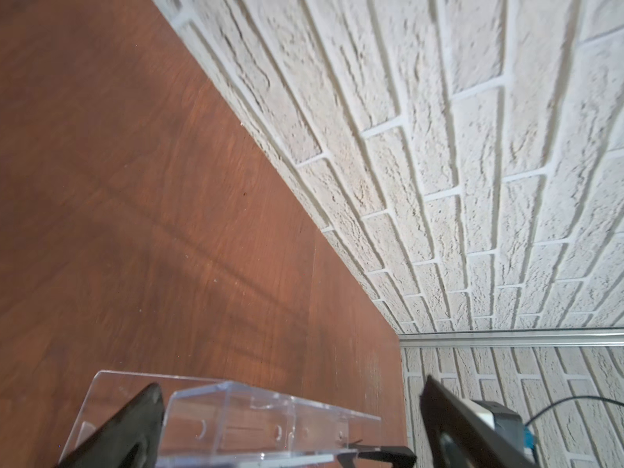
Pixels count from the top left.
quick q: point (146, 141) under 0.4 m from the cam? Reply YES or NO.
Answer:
YES
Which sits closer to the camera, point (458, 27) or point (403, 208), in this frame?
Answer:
point (458, 27)
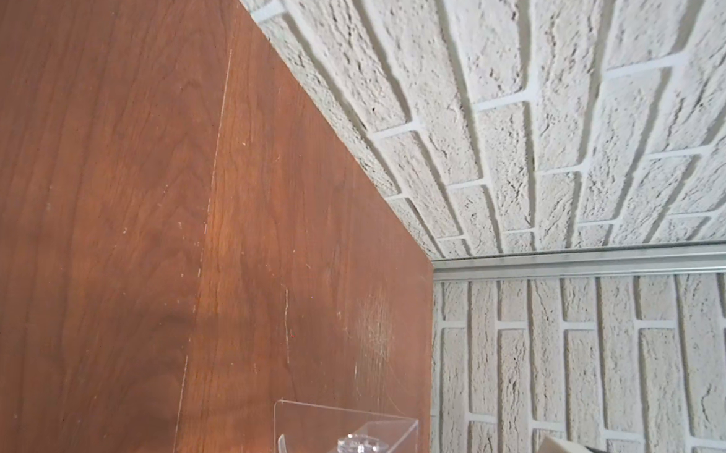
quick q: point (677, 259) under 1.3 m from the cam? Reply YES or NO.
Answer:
YES
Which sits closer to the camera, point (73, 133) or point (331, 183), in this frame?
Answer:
point (73, 133)
